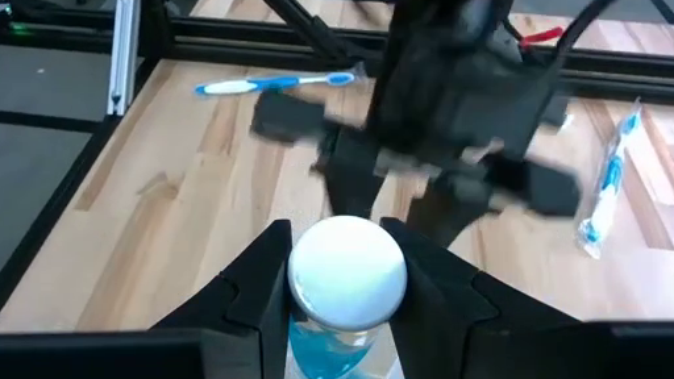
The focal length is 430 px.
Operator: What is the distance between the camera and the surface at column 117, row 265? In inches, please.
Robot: 13.5 inches
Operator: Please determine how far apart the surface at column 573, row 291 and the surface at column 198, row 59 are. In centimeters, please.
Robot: 46.3 centimeters
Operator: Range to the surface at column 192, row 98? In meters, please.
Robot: 0.479 meters
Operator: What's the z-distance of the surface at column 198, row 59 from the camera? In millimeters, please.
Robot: 519 millimeters
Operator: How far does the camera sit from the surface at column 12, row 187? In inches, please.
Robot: 53.8 inches
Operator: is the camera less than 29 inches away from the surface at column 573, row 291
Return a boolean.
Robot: true
